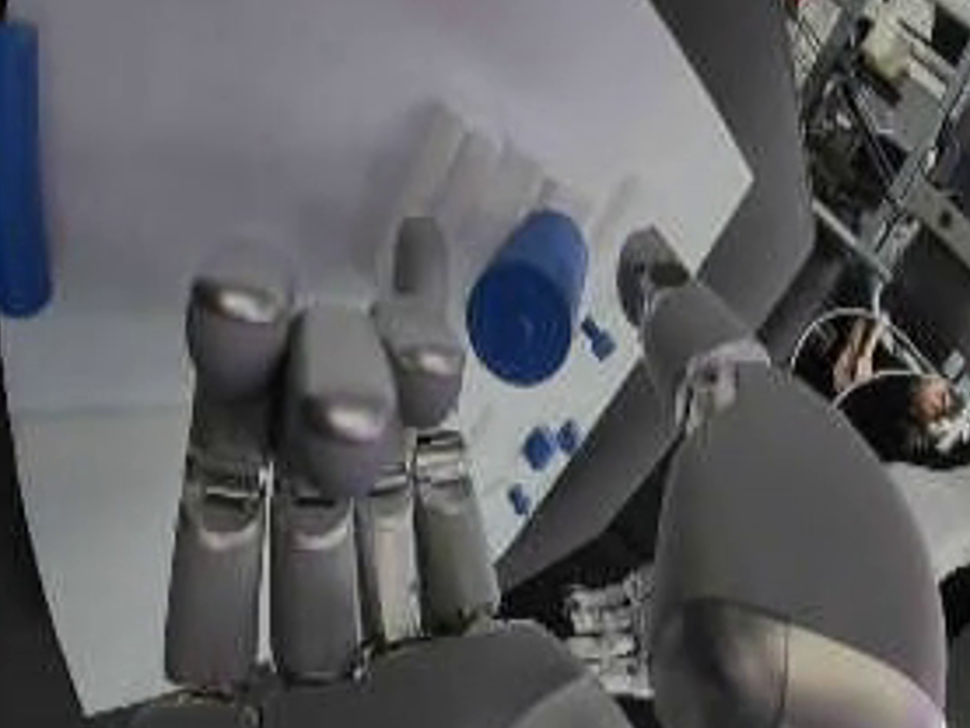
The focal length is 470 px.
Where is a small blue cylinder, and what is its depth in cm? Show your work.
Pixel: (523, 292)
Edge pixels: (478, 279), (578, 312)
Size in the image = sqrt((578 - 478)^2 + (312 - 279)^2) = 105 px
True size ≈ 3.0 cm
Distance from the camera = focal length * true size / size in the image = 470 * 3.0 / 105 = 13.4 cm
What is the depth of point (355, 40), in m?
0.109
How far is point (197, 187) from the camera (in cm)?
10.4
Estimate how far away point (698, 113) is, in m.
0.223
